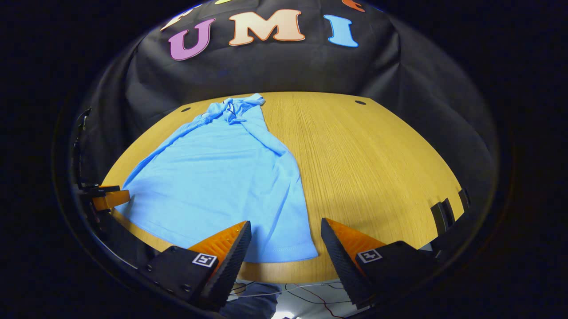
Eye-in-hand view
(1) How far apart, point to point, are point (x=264, y=265) and point (x=312, y=210)? In inches, please.
Solution: About 3.9 inches.
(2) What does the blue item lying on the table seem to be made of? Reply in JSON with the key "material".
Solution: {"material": "fabric"}
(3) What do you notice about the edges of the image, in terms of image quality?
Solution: Dark, with fisheye distortion
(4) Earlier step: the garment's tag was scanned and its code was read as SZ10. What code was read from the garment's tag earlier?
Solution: The code read from the tag was SZ10.
(5) I need the actual distance from point (x=353, y=139) to point (x=392, y=223), not the on-screen one. In inches, please.
Solution: 8.8 inches
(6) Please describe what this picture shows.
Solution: A fisheye view shows a light blue piece of cloth or clothing on a wooden table, with orange and black gripper fingers in front and colourful letters on a dark backdrop behind.
(7) What's the distance between point (x=323, y=181) and the counter at (x=377, y=168)? In inches, please.
Solution: Roughly 4.6 inches in a straight line.
(8) I want the one farther from the camera, point (x=186, y=95) or the counter at (x=377, y=168).
Solution: It would be point (x=186, y=95).
